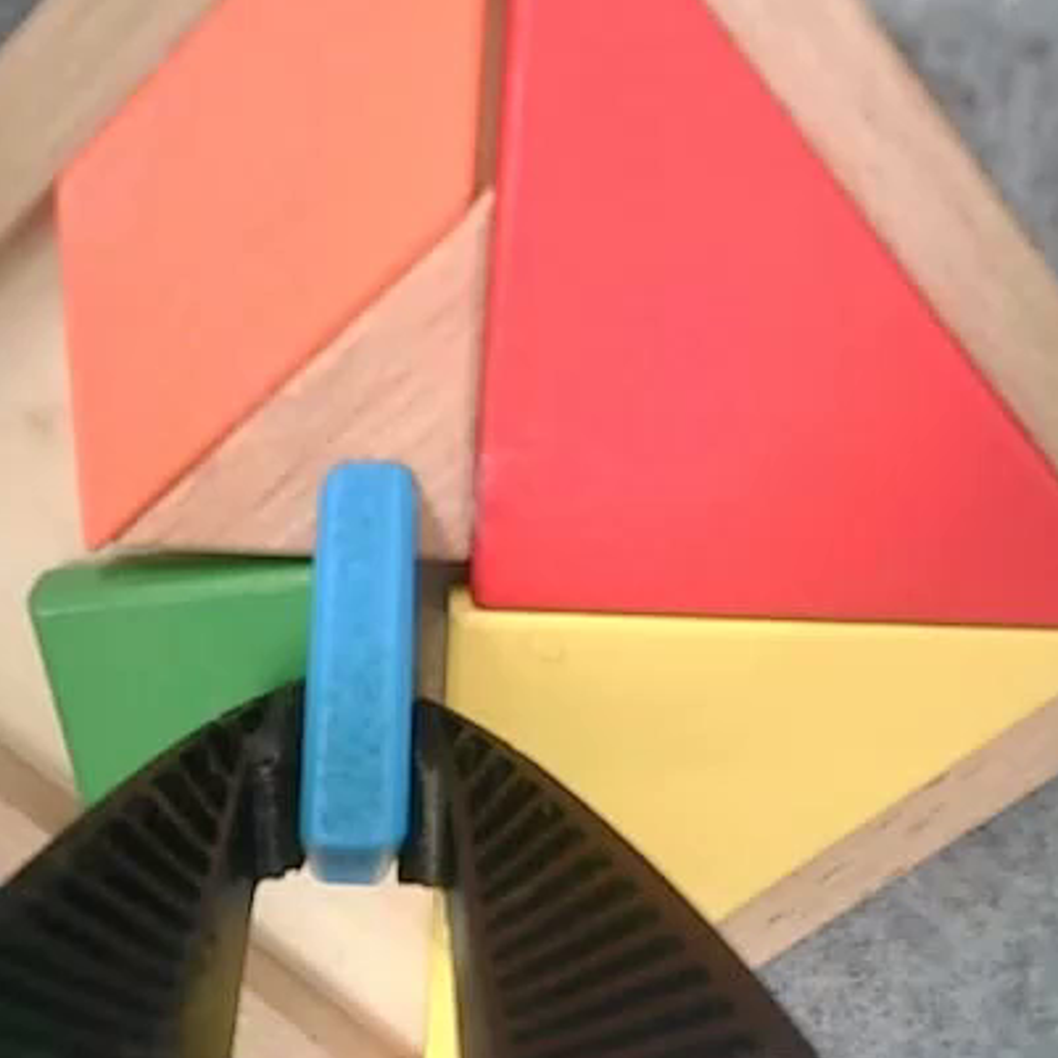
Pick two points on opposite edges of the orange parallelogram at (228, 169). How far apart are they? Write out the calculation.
Actual span: about 2.6 cm
Opposite edges: (140, 88), (373, 303)
Apparent span = sqrt((373 - 140)^2 + (303 - 88)^2) = 317 px
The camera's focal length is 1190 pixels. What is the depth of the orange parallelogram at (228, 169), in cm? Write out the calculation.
Distance from the camera = focal length * actual span / apparent span = 1190 * 2.6 / 317 = 9.8 cm
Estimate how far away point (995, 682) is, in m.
0.120
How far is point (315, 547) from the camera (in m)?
0.115
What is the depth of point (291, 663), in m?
0.119
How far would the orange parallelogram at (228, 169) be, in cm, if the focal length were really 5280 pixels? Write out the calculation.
Distance from the camera = focal length * actual span / apparent span = 5280 * 2.6 / 317 = 43.3 cm
